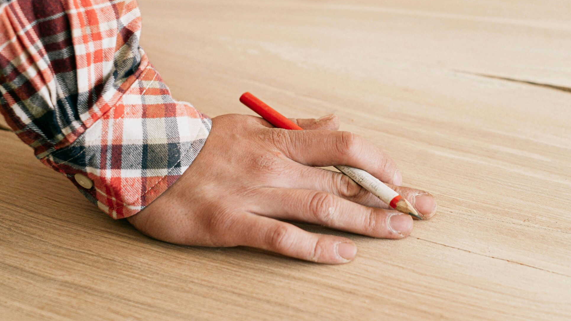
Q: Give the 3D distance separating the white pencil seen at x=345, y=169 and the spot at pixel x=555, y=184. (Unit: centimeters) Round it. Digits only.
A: 14
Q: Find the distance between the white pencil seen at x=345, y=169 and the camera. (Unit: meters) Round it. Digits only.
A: 0.54
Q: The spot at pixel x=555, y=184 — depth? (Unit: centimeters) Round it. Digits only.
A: 56
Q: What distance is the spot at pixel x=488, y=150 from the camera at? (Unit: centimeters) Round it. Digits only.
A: 58
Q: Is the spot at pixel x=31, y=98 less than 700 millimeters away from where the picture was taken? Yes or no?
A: yes
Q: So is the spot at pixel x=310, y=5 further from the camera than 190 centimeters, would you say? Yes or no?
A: no
